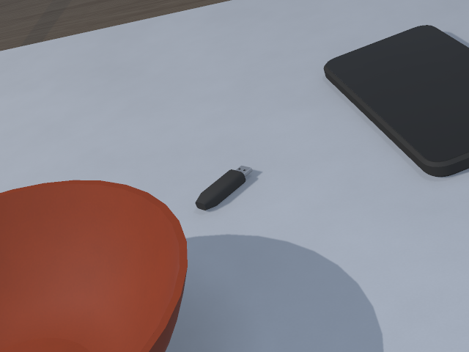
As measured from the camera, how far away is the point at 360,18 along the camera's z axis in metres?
0.574

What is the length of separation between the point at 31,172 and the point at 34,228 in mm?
139

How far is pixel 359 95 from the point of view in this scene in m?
0.461

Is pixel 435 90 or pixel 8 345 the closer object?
pixel 8 345

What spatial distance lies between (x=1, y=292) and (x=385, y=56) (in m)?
0.253

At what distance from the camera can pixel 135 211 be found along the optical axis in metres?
0.352

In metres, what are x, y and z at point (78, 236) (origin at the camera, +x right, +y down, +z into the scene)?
(-0.069, 0.027, 0.375)

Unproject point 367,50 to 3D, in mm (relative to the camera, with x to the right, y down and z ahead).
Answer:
(79, -74, 507)

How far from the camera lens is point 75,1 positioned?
10.878 feet

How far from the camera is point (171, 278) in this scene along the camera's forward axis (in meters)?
0.319

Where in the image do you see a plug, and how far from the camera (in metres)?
(222, 188), 0.423 metres

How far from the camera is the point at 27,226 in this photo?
384 mm

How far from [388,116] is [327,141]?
3.4 cm

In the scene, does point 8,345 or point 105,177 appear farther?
point 105,177

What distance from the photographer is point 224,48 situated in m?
0.598

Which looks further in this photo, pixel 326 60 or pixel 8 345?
pixel 326 60

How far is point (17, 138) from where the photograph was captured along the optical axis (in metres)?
0.566

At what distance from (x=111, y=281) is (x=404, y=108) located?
6.93 inches
